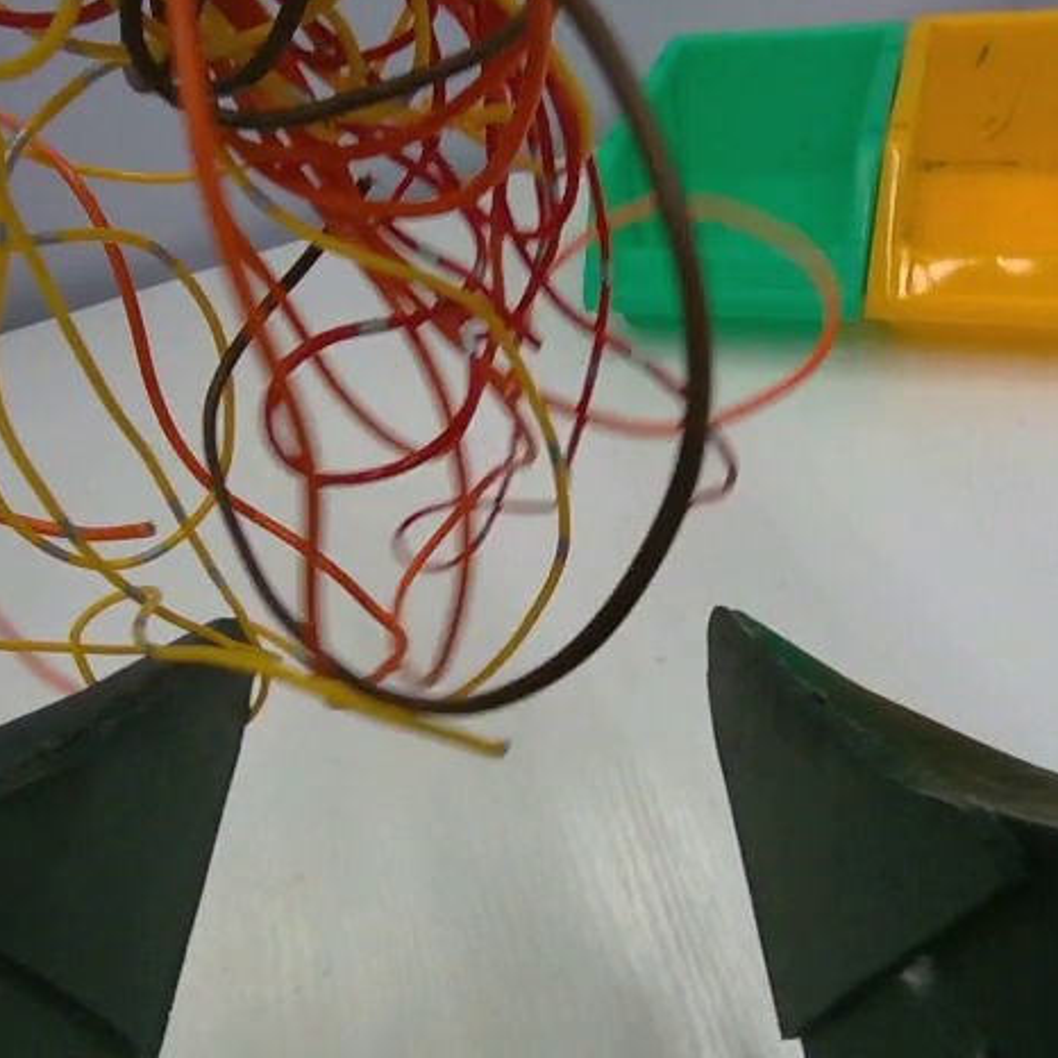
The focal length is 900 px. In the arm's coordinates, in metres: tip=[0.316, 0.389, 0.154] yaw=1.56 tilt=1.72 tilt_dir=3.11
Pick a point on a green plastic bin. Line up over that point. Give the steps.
Green plastic bin: at (773, 114)
Going straight down, the gripper lands at: (568, 963)
Error right in the picture ≈ 0.140 m
Error up in the picture ≈ 0.408 m
Picture right, in the arm's axes = (cos(yaw), sin(yaw)) = (cos(1.56), sin(1.56)) = (0.011, 1.000)
Picture up, in the arm's axes = (-sin(yaw), cos(yaw)) = (-1.000, 0.011)
Move = error right × picture right + error up × picture up = 0.140 × (0.011, 1.000) + 0.408 × (-1.000, 0.011) = (-0.406, 0.144) m
Target = tip + move = (0.316, 0.389) + (-0.406, 0.144) = (-0.090, 0.533) m
Distance to move = √((-0.406)² + 0.144²) = 0.431 m
Lined up already (within 0.02 m)? 0.431 ≥ 0.02, so no
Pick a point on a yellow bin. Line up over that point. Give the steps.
Yellow bin: at (1056, 194)
Going straight down, the gripper lands at: (568, 963)
Error right in the picture ≈ 0.264 m
Error up in the picture ≈ 0.337 m
Picture right, in the arm's axes = (cos(yaw), sin(yaw)) = (cos(1.56), sin(1.56)) = (0.011, 1.000)
Picture up, in the arm's axes = (-sin(yaw), cos(yaw)) = (-1.000, 0.011)
Move = error right × picture right + error up × picture up = 0.264 × (0.011, 1.000) + 0.337 × (-1.000, 0.011) = (-0.334, 0.268) m
Target = tip + move = (0.316, 0.389) + (-0.334, 0.268) = (-0.018, 0.657) m
Distance to move = √((-0.334)² + 0.268²) = 0.428 m
Lined up already (within 0.02 m)? 0.428 ≥ 0.02, so no
